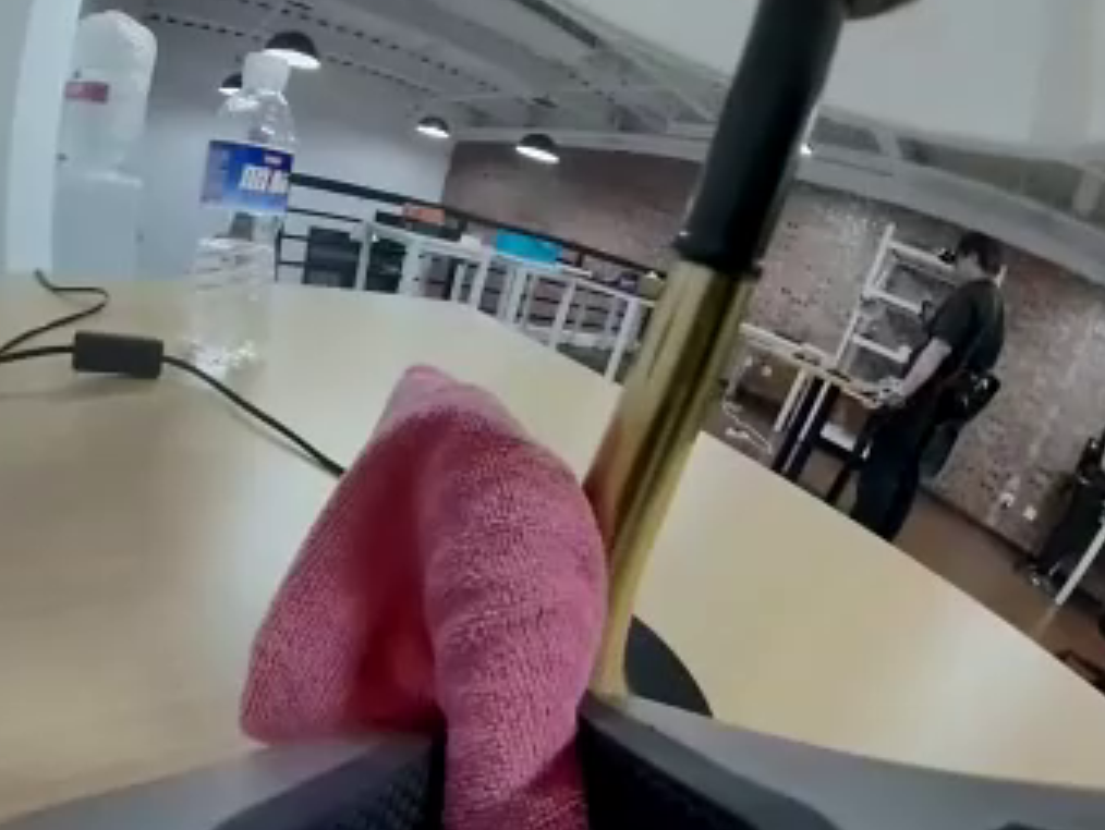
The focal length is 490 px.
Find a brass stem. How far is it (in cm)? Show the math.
Pixel: (632, 478)
Edge pixels: (592, 460), (676, 487)
Size in the image = √((676 − 592)² + (487 − 460)²) = 88 px
Physical size ≈ 1.9 cm
Depth = focal length × physical size ÷ size in the image = 490 × 1.9 ÷ 88 = 10.6 cm
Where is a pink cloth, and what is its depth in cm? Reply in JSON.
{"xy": [442, 589], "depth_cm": 8.0}
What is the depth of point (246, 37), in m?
3.83
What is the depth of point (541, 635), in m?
0.07
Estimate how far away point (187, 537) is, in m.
0.19
